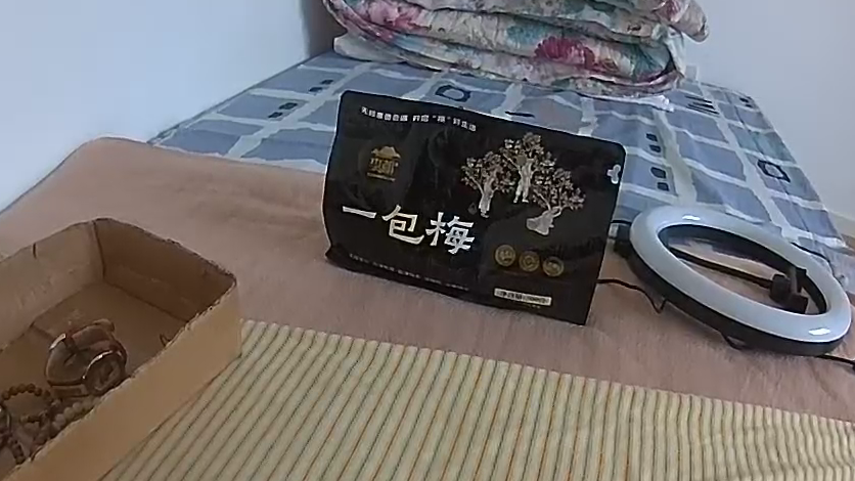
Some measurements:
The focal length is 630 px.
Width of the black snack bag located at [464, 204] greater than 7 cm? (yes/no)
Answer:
yes
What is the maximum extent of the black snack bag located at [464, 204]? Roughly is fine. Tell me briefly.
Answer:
Estimated 23 cm.
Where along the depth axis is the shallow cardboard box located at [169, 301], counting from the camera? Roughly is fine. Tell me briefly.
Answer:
47 cm or so.
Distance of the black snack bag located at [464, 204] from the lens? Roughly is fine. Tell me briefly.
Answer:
Close to 49 cm.
